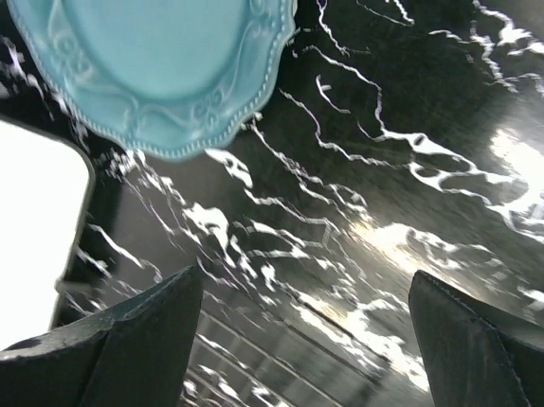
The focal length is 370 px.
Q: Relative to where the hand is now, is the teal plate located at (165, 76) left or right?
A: Hmm, left.
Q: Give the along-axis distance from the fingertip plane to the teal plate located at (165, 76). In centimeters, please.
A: 15.4 cm along the approach axis.
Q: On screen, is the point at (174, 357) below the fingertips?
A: Yes.
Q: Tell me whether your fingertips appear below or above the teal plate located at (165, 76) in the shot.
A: The fingertips appear below the teal plate located at (165, 76) in the shot.
